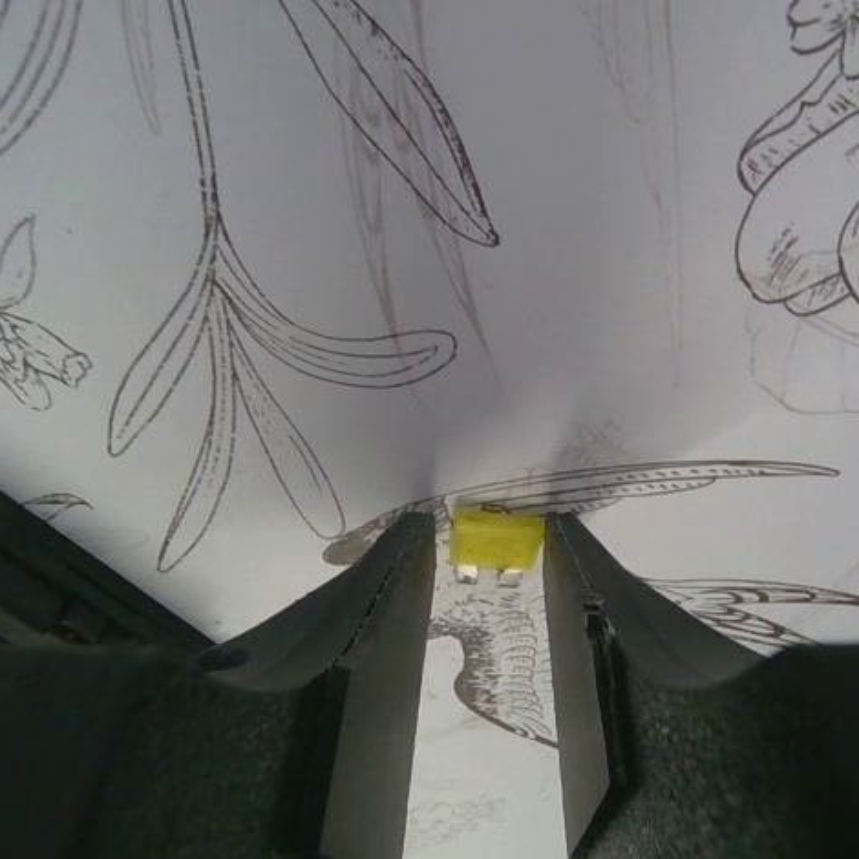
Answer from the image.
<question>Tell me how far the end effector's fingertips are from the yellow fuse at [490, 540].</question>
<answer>Close to 5 millimeters.</answer>
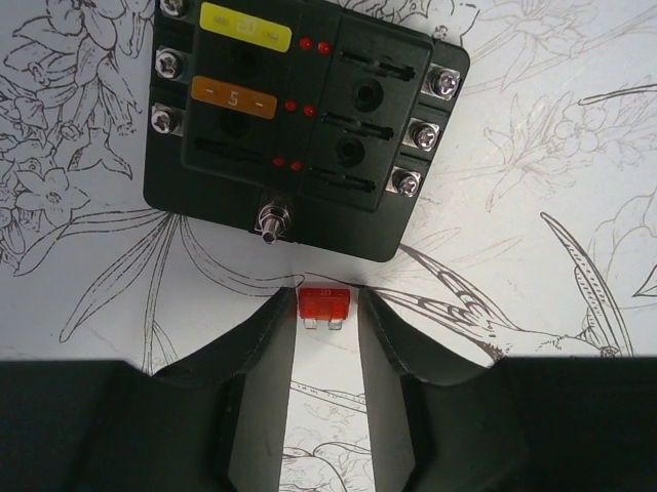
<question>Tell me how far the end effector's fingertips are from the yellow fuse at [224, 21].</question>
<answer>Close to 94 millimeters.</answer>
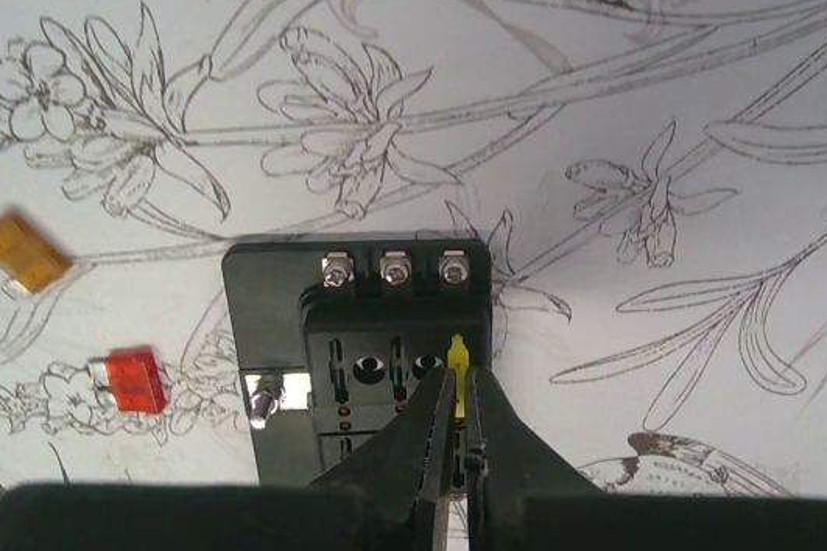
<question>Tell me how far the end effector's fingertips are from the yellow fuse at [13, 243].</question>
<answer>Close to 116 millimeters.</answer>
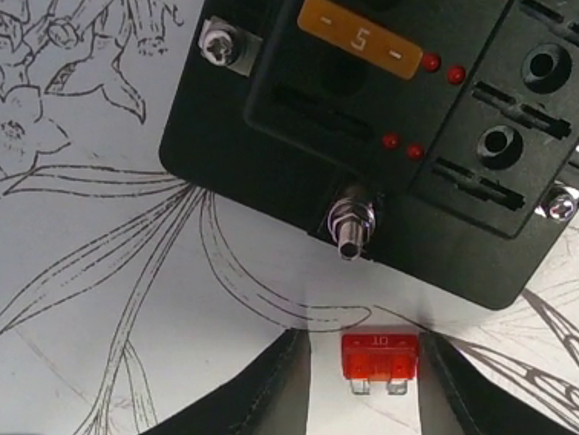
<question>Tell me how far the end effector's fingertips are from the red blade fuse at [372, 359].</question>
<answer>Close to 9 millimeters.</answer>
